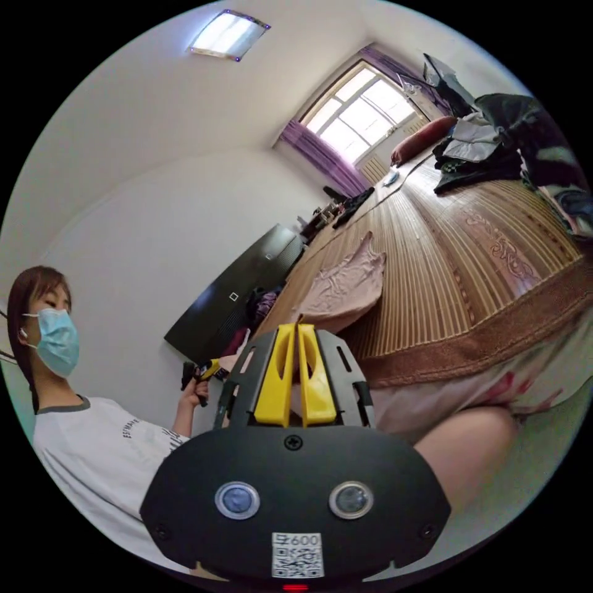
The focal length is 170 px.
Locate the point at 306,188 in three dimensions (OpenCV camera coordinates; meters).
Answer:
(0.284, -2.623, 3.455)

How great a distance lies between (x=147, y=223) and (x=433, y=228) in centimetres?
257.9

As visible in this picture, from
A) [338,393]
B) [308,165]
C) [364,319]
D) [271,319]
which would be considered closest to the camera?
[338,393]

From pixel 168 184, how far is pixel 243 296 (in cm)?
210.2

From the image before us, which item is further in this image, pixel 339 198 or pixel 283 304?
pixel 339 198

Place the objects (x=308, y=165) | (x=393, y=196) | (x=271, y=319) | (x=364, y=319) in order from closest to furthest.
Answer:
1. (x=364, y=319)
2. (x=393, y=196)
3. (x=271, y=319)
4. (x=308, y=165)

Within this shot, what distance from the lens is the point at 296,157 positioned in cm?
348.3

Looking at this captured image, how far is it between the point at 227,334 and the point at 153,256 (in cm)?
121.2

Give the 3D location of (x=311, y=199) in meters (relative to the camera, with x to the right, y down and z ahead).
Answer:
(0.376, -2.230, 3.358)

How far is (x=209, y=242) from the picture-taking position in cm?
189.5

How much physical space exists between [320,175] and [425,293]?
15.282 ft

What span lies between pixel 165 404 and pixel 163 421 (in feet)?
0.57

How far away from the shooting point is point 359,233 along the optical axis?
886mm

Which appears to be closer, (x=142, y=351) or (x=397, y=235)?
(x=397, y=235)

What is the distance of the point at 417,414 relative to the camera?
0.19 metres

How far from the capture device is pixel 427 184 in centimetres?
49.5

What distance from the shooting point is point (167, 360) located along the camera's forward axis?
130.4 centimetres

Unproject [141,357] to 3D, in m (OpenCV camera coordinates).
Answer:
(-1.393, 0.494, 1.180)

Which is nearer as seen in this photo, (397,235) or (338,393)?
(338,393)

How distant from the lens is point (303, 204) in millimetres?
3125

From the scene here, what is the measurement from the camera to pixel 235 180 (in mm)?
2455

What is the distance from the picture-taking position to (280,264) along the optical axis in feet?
7.43

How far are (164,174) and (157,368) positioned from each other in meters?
2.75
